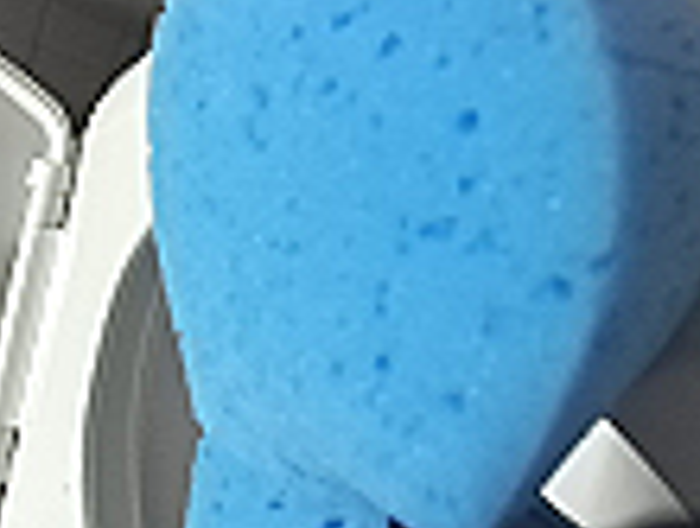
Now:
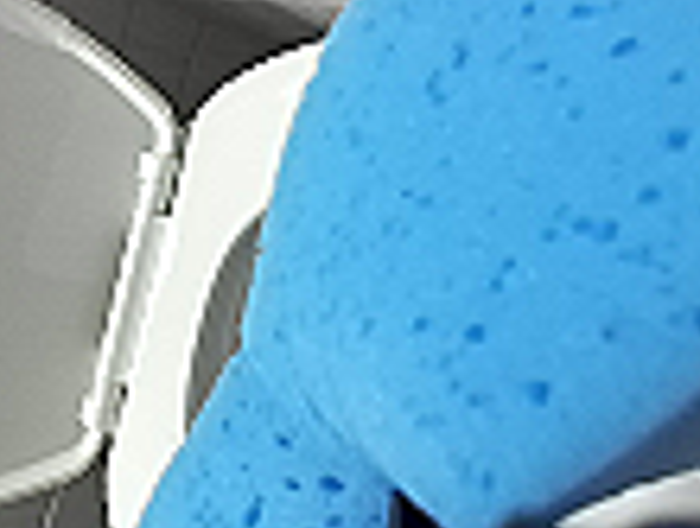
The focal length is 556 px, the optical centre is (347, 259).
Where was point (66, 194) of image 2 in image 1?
out of view
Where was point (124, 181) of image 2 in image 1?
[11, 192]
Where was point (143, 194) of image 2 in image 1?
[33, 205]
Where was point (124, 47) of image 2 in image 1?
[36, 60]
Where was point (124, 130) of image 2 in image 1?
[8, 134]
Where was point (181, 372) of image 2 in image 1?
[77, 408]
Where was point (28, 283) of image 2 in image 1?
out of view
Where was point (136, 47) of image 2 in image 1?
[51, 60]
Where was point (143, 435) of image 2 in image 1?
[36, 487]
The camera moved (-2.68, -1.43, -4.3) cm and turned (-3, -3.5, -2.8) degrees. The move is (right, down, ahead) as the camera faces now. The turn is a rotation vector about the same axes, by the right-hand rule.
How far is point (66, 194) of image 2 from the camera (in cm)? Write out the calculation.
Same point in image 1: out of view, so can't triangulate
Estimated depth ≈ 38.8 cm
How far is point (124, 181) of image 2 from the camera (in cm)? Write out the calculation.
Same point in image 1: (11, 192)
Lens distortion: small
With the camera's turn undone = (11, 192) rotated by (3, 3.5, 2.8) degrees = (57, 150)
Parallax in x = 57 - 124 = -67 px
Pixels from centre = 57 - 347 = -290 px
Depth = (focal length · move right - pixels from centre · move ahead) / parallax = (556 · (-2.68) - (-290) · (-4.3)) / (-67) = (-1490.08 - 1247) / (-67) = -2737.08 / (-67) = 40.9 cm
